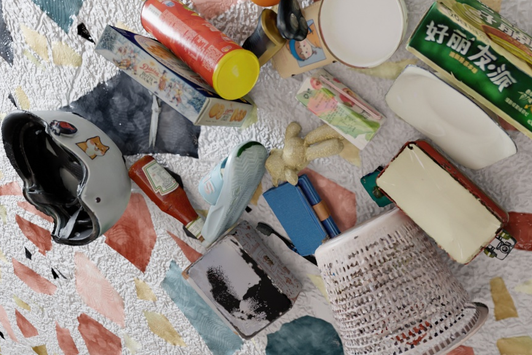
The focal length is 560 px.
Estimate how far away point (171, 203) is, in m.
1.03
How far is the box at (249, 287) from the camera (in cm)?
106.9
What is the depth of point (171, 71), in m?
0.81
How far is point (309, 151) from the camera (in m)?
0.82
